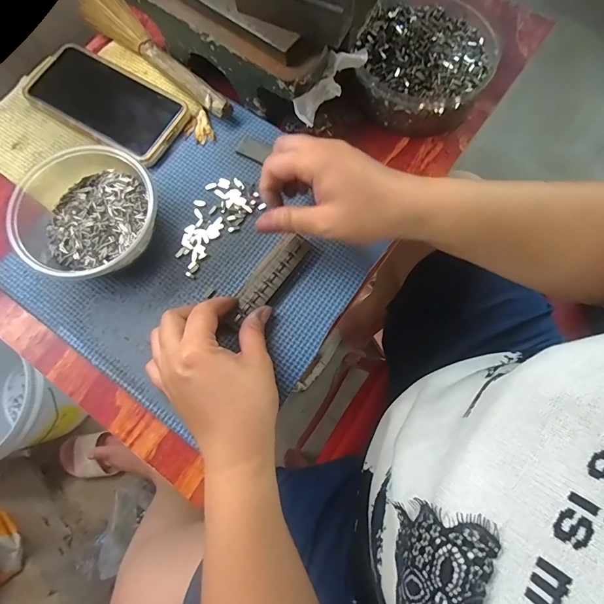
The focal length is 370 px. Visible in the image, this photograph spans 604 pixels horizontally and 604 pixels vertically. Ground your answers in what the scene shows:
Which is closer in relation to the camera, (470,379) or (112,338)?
(112,338)

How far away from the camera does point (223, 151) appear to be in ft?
1.164

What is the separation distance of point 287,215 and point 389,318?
14.83 inches

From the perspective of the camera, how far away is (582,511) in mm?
158

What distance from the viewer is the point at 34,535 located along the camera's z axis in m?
0.774

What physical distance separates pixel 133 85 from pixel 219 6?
121 millimetres

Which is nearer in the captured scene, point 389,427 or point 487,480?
point 487,480

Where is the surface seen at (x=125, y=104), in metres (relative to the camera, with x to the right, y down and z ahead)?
(-0.172, -0.193, 0.358)

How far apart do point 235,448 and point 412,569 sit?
0.389ft

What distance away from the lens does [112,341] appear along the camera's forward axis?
1.020 ft

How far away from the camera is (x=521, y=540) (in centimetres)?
16.5

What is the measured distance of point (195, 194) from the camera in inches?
13.55

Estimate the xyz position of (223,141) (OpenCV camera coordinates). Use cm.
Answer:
(-7.7, -15.7, 35.8)

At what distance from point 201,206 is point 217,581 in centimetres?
28.6

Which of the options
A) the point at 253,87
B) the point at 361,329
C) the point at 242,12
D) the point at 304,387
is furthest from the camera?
the point at 304,387

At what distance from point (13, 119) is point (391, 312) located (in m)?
0.537

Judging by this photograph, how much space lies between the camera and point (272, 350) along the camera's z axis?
0.305 metres

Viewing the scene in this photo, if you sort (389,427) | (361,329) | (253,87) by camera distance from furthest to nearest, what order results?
(361,329)
(389,427)
(253,87)

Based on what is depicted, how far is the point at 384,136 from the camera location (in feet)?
1.198

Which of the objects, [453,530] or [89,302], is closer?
[453,530]

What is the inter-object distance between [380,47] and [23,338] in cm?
42.2

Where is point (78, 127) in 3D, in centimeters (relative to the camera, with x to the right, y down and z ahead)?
(-21.7, -17.0, 35.5)

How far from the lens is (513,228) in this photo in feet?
0.944
